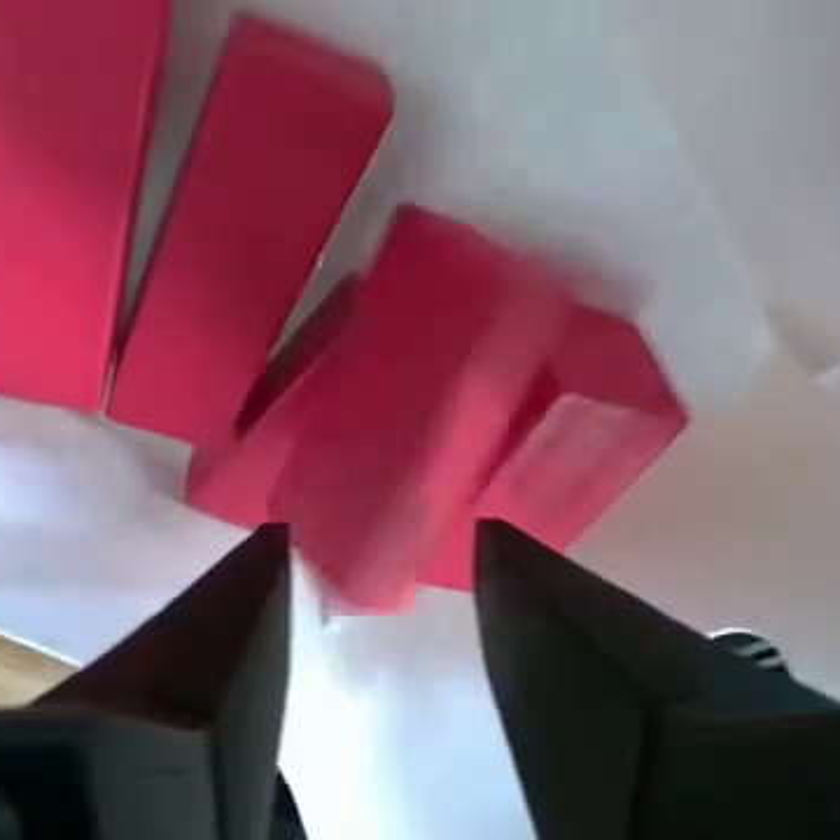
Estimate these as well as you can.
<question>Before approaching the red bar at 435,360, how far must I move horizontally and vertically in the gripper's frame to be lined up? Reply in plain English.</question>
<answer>The sideways and vertical offset from the gripper's axis to the red bar at 435,360 is 0.7 cm right and 2.4 cm up.</answer>
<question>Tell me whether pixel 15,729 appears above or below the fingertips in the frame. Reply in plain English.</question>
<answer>Pixel 15,729 appears below the fingertips in the frame.</answer>
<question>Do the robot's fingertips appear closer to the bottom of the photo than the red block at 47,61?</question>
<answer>Yes.</answer>
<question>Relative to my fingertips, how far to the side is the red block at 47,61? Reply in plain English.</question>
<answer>The arm's lateral step to align the jaws with the red block at 47,61 is 4.7 cm left.</answer>
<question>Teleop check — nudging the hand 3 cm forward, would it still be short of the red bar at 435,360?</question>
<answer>no</answer>
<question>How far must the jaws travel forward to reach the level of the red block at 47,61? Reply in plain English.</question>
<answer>Counting only the direction the gripper points, the red block at 47,61 is ahead of the jaw tips by 1.5 cm.</answer>
